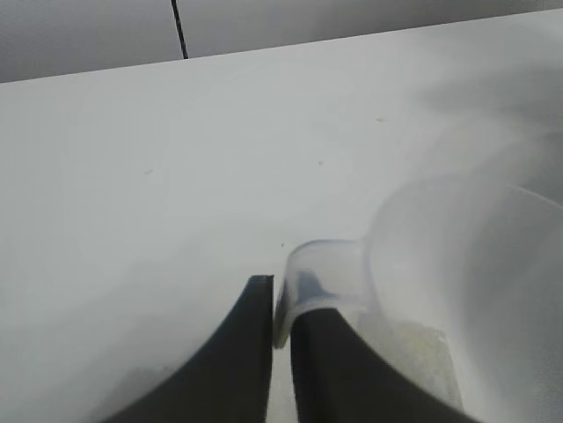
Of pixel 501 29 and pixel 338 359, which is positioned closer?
pixel 338 359

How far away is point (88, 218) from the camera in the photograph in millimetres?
235

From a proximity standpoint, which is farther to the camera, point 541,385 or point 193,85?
point 193,85

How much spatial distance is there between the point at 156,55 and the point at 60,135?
0.149 metres

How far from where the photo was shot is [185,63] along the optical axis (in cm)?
34.5

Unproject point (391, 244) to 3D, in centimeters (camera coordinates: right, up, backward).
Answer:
(4.9, -2.1, -21.5)

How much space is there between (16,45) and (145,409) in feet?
1.336

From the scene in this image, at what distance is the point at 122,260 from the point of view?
214 mm

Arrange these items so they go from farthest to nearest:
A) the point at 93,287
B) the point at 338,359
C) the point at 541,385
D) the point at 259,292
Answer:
the point at 93,287 → the point at 541,385 → the point at 259,292 → the point at 338,359

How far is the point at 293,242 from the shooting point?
0.710 feet

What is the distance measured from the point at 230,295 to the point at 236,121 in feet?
0.433

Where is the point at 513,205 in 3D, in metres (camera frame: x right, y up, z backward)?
(0.114, -0.003, -0.230)

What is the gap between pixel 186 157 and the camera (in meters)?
0.267

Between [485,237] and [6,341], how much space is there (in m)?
0.214

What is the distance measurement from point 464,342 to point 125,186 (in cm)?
18.5

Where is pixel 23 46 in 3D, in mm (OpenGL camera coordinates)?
(-219, 127, -381)

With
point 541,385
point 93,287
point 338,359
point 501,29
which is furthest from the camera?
point 501,29

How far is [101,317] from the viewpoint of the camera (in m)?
0.191

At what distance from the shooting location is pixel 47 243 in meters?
0.225

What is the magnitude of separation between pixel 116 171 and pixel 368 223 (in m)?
0.145

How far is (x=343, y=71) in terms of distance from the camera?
12.86 inches

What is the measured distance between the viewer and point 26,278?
0.210 m

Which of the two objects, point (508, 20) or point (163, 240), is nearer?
point (163, 240)
